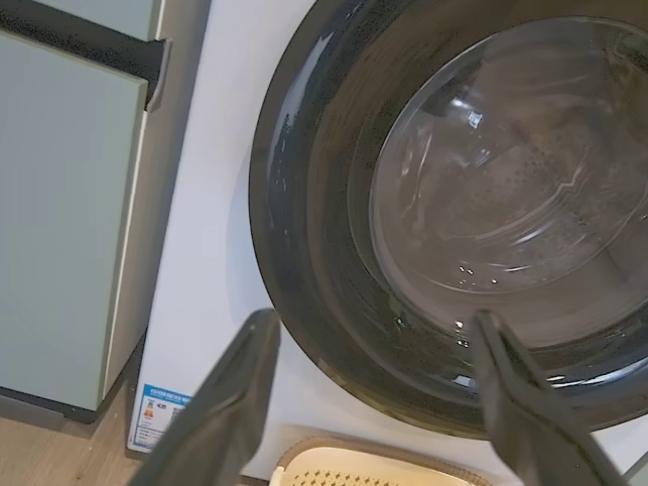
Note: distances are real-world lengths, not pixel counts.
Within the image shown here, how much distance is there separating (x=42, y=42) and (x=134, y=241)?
172 millimetres

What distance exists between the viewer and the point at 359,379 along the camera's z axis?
1.512ft

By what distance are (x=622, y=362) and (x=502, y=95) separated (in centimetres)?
27.6

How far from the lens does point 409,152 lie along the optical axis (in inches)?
15.74

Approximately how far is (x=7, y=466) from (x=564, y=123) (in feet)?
2.260

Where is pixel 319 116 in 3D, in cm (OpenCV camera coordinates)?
(-0.3, -9.0, 35.7)

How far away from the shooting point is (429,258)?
1.476 ft

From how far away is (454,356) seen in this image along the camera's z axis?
1.505ft

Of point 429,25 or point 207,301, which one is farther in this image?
point 207,301

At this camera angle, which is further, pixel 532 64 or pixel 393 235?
pixel 393 235

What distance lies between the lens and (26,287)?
489 millimetres

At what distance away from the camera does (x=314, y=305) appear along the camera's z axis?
0.432 metres

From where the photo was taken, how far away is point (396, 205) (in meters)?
0.425

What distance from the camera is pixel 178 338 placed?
50.4cm

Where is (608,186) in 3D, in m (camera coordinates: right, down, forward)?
(0.243, -0.049, 0.399)

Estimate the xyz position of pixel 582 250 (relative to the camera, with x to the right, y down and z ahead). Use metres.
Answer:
(0.238, 0.007, 0.431)

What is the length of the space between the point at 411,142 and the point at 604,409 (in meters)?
0.322

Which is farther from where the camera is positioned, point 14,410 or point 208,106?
point 14,410

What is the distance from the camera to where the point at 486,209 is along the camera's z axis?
42.5 centimetres

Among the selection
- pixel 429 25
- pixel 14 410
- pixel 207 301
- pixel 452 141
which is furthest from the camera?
pixel 14 410

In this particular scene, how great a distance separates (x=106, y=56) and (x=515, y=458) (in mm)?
401

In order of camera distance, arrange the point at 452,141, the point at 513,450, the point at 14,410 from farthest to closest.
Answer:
the point at 14,410
the point at 452,141
the point at 513,450

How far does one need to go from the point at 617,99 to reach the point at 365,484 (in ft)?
1.558
